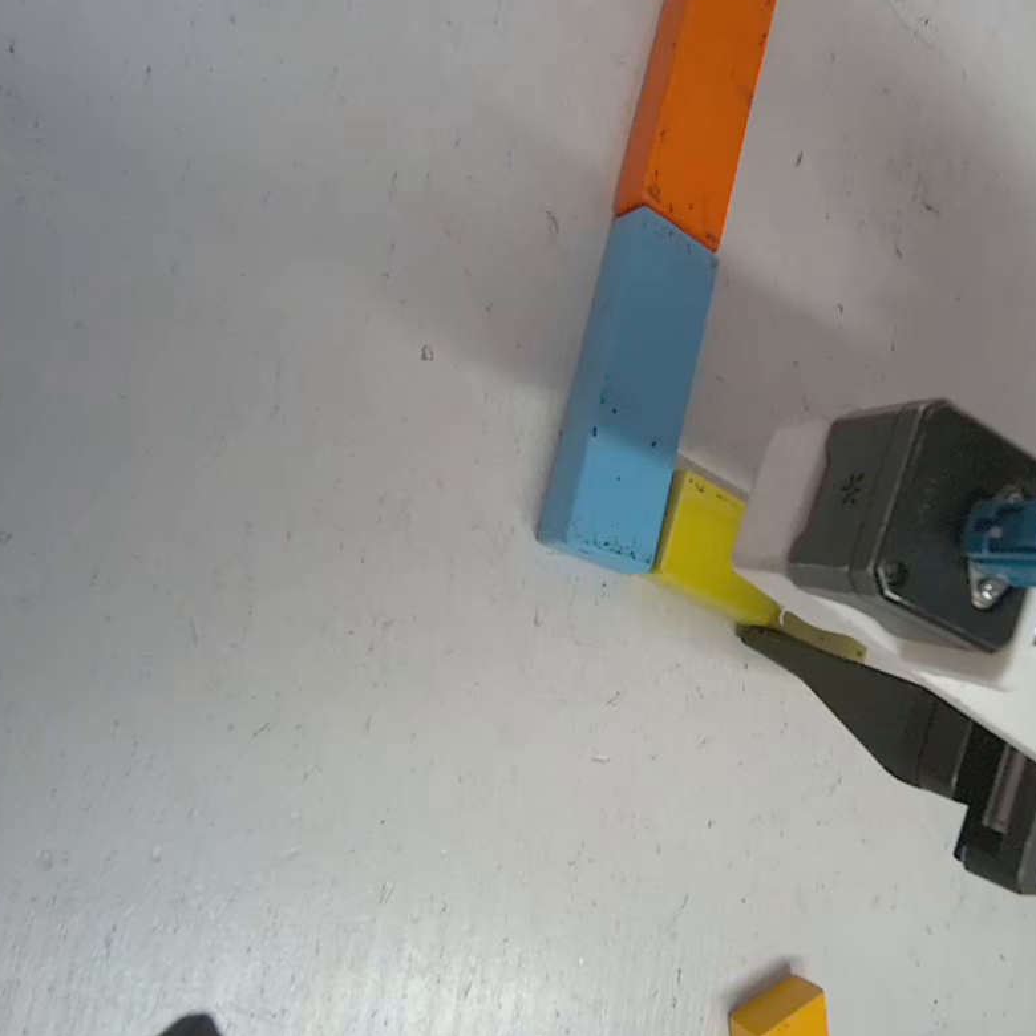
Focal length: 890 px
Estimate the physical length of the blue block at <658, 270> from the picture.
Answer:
roughly 88 mm
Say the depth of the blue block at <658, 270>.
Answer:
roughly 240 mm
